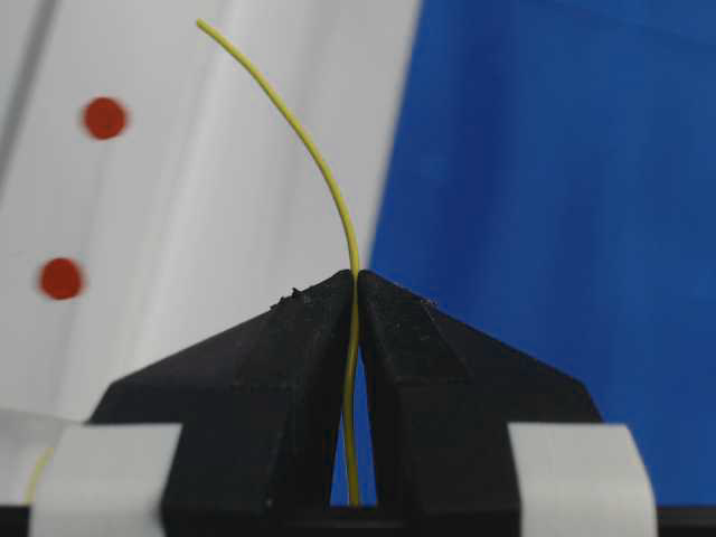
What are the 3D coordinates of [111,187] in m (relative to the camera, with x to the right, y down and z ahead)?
(-0.086, -0.028, 0.262)

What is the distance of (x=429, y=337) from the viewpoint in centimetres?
10.0

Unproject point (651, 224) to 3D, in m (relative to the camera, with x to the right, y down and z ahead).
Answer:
(0.135, -0.017, 0.312)

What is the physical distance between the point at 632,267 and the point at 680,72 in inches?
3.52

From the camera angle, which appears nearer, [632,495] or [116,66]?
[632,495]

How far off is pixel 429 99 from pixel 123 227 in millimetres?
143

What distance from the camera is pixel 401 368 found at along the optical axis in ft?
0.288

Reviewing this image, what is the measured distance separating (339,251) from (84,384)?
0.366 feet

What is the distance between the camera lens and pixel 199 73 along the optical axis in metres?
0.278

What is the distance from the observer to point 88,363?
25.4 cm

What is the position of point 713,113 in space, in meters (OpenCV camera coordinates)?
(0.163, -0.067, 0.313)

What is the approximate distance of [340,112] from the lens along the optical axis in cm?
29.8

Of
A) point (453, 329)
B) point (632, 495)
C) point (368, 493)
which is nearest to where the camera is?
point (632, 495)

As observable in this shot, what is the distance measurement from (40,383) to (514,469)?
0.729 ft

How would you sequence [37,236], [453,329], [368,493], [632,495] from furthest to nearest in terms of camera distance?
[368,493] > [37,236] > [453,329] > [632,495]

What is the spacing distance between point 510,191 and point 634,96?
0.224 ft

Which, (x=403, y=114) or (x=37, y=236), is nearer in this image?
(x=37, y=236)

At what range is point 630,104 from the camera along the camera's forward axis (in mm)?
312

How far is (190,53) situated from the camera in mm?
273

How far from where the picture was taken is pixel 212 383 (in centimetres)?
7.8

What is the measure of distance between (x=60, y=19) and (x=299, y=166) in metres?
0.106

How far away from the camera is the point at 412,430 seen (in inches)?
2.84

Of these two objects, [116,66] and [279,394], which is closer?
[279,394]
